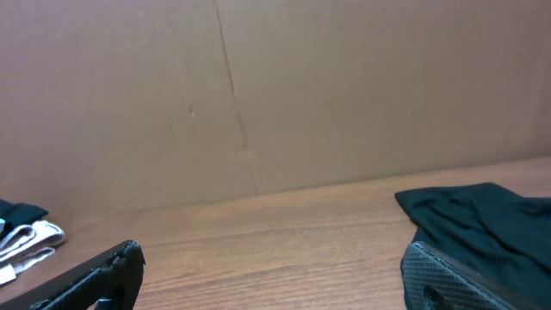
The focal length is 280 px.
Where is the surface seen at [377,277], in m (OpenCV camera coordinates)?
(0.135, 0.160, 0.359)

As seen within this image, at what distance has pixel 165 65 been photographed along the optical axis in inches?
22.39

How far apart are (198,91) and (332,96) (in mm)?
279

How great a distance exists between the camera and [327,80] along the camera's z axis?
22.02 inches

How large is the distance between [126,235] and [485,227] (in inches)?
25.79

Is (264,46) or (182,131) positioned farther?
(182,131)

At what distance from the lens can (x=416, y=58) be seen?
1.749 ft

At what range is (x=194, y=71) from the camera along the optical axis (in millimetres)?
570

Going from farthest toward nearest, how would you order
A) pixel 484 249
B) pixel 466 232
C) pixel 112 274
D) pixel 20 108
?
1. pixel 20 108
2. pixel 466 232
3. pixel 484 249
4. pixel 112 274

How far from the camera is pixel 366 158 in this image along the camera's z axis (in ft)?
2.019

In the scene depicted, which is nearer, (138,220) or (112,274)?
(112,274)

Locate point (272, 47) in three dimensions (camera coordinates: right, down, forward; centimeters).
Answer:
(-0.1, -20.6, 54.2)

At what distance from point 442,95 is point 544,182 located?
0.228 m

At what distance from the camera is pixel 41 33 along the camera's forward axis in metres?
0.560

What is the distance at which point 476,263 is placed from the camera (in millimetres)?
343

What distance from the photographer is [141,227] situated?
622 millimetres

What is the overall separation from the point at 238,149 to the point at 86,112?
1.153 feet
